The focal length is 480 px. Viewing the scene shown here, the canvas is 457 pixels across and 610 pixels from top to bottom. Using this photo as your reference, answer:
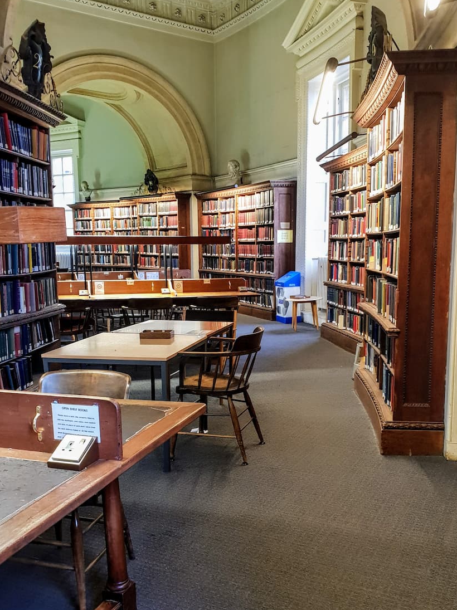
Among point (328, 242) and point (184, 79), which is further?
point (184, 79)

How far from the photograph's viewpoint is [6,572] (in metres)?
2.06

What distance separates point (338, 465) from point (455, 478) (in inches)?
26.6

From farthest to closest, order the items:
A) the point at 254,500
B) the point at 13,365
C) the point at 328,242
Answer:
the point at 328,242 > the point at 13,365 > the point at 254,500

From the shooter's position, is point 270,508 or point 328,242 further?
point 328,242

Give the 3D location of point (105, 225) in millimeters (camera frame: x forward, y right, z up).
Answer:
(12146, -3131, 2017)

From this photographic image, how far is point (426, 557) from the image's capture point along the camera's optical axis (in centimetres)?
217

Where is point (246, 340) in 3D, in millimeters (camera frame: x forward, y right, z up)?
(3092, 116, -226)

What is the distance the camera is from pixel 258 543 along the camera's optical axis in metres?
2.26

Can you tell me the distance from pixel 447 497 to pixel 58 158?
13.3 metres

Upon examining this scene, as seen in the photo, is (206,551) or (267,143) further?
(267,143)

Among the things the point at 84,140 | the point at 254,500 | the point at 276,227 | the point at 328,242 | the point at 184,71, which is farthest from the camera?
the point at 84,140

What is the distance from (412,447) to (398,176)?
1.86m

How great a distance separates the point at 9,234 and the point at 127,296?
4785mm

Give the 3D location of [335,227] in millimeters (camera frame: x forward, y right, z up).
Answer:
(6715, 1501, 1093)

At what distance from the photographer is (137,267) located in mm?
11177

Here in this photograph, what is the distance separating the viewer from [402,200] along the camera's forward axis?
3.09m

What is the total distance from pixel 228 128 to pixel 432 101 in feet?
25.5

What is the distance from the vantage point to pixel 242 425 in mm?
3677

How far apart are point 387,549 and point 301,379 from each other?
2727mm

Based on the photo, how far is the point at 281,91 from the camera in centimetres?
858

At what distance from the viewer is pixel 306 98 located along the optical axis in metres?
7.89

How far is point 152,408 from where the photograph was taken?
205 cm
